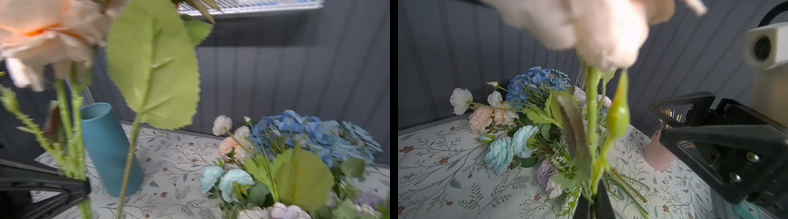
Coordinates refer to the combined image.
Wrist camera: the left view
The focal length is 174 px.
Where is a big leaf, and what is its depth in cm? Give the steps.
Pixel: (151, 61)
Edge pixels: (109, 73), (191, 42)
Span in pixels = sqrt((191 - 109)^2 + (73 - 42)^2) = 88 px
True span ≈ 6.1 cm
Distance from the camera = focal length * true span / span in pixels = 174 * 6.1 / 88 = 12.1 cm
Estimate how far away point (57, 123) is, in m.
0.14
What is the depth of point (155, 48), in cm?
10.7
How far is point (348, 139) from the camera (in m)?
0.39
